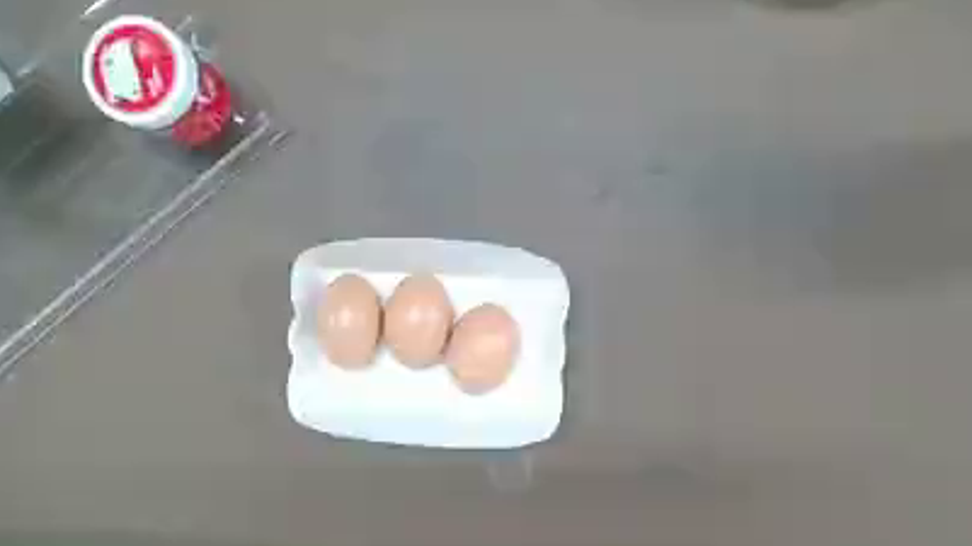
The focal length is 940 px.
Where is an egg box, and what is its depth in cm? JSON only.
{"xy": [381, 401], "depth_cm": 60.8}
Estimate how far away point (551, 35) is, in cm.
58.6
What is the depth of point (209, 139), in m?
0.564
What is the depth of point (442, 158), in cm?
59.6
